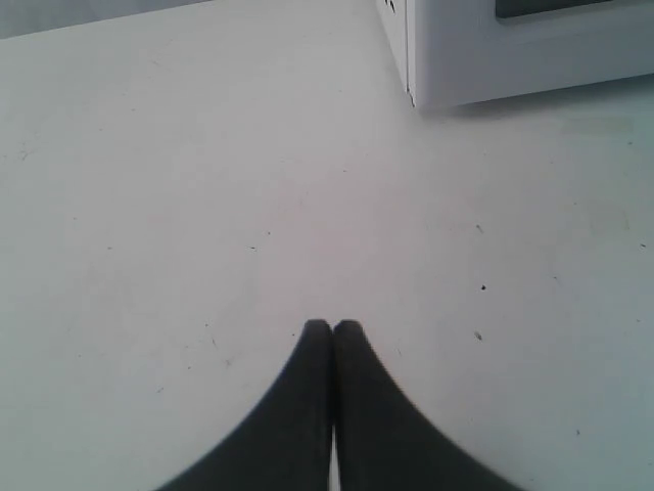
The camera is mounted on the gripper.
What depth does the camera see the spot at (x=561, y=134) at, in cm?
approx. 39.1 cm
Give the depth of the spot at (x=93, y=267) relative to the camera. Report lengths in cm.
approx. 35.1 cm
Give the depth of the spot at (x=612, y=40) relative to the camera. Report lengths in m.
approx. 0.391 m
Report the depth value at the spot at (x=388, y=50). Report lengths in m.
approx. 0.524 m
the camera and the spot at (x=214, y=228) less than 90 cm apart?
yes
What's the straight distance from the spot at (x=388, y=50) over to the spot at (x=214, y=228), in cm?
approx. 28.3 cm
